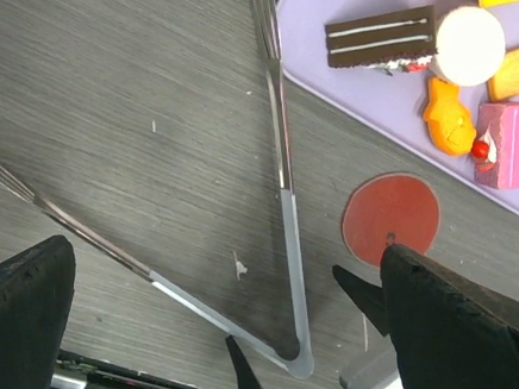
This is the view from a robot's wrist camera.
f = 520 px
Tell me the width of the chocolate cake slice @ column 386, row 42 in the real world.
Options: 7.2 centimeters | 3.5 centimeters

3.5 centimeters

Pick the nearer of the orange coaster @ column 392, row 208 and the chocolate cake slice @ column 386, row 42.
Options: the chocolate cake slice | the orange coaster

the chocolate cake slice

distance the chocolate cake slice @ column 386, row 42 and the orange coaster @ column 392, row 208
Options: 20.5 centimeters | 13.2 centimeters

13.2 centimeters

